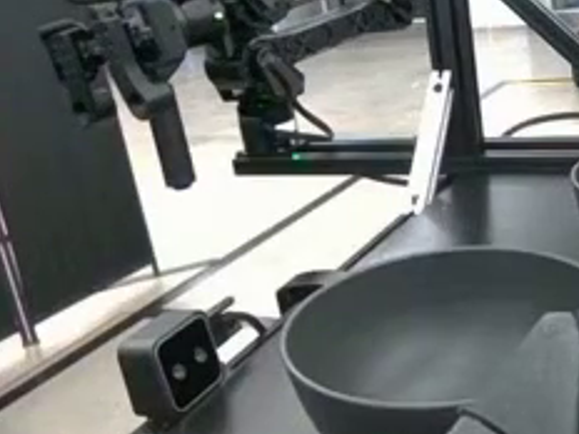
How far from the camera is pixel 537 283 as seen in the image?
39.9cm

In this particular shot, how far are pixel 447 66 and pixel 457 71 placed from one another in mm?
11

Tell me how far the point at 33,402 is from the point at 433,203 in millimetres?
2248

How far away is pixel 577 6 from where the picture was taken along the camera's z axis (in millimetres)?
5157

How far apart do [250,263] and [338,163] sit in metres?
2.347

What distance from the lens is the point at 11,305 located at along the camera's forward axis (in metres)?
3.142

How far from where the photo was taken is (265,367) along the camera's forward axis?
52.8 cm

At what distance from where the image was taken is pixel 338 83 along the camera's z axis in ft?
13.444

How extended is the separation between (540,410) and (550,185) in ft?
2.324

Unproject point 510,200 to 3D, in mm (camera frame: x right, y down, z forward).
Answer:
(204, -15, 728)

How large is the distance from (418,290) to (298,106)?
58.2 centimetres

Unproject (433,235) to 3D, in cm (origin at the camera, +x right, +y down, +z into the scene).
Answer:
(12.3, 1.6, 68.5)

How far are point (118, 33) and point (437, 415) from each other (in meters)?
0.519

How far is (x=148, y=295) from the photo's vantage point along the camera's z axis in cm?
331.7

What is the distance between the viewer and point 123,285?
346.9 cm

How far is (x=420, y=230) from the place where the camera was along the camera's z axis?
705mm

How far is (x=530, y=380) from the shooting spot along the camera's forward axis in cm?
7.8

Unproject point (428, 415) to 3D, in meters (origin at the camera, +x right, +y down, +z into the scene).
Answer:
(0.051, 0.074, 0.296)
